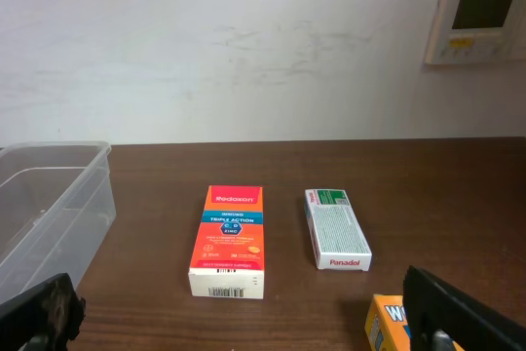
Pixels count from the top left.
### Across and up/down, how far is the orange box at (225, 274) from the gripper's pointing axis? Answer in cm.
left: 0.1, down: 12.7

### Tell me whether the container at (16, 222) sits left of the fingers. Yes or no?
yes

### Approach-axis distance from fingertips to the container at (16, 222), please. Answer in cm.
26.5

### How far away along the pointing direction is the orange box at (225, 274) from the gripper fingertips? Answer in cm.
14.8

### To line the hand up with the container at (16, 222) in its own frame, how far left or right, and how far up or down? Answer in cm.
left: 27.0, down: 15.1

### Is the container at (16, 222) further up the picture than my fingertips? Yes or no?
yes

